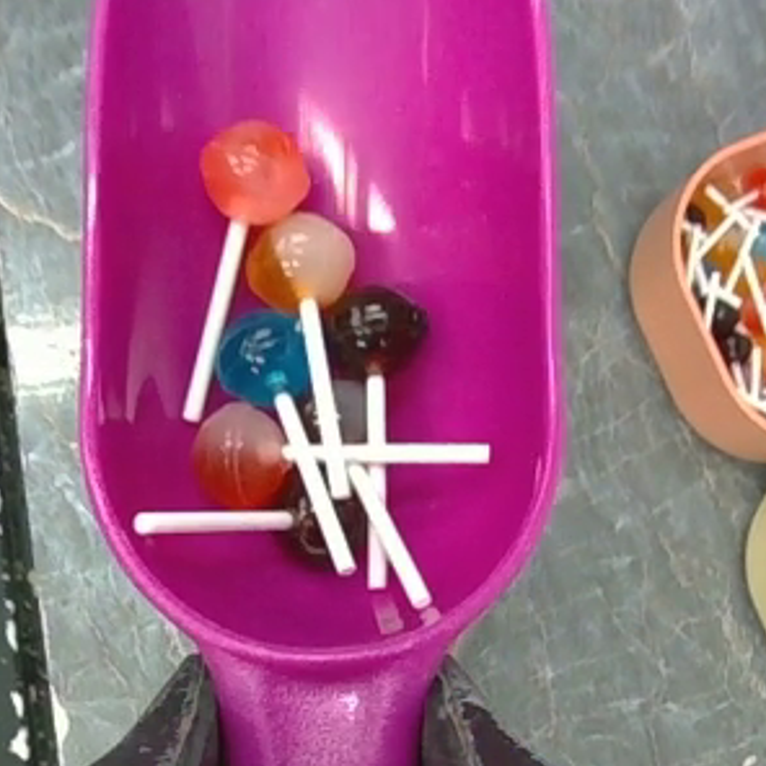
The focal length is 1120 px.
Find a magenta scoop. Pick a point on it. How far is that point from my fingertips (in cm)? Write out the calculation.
Where the fingertips would meet: at (326, 676), depth ≈ 15.0 cm
Magenta scoop: at (355, 34), depth ≈ 16.2 cm
Ahead = object depth - fingertip depth = 16.2 - 15.0 = 1.2 cm
Right of the fingertips ≈ 0.4 cm
Down from the fingertips ≈ -9.2 cm
Distance = √(ahead² + right² + down²) = √(1.2² + 0.4² + (-9.2)²) = 9.3 cm
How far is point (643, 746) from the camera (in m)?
0.372
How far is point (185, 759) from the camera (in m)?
0.105
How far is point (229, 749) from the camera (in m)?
0.122
